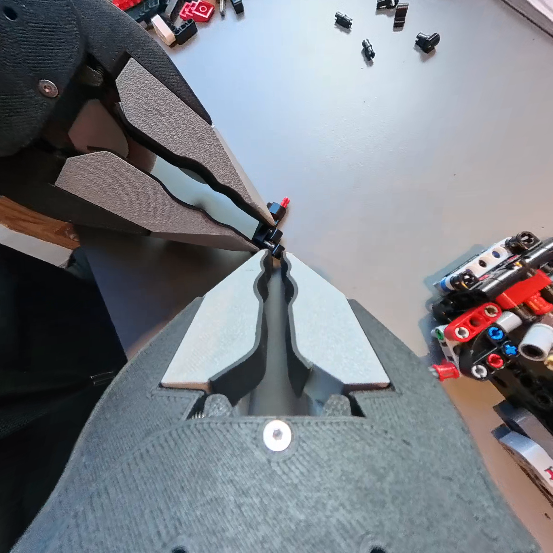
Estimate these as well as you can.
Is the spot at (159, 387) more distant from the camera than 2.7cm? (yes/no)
yes

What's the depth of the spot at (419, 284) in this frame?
13.6cm

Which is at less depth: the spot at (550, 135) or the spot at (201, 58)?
the spot at (550, 135)

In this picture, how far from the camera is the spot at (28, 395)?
13.2cm

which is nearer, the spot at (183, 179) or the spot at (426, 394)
the spot at (426, 394)

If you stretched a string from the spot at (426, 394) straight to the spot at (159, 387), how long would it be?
7.2cm

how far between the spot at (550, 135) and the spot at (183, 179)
24.5cm

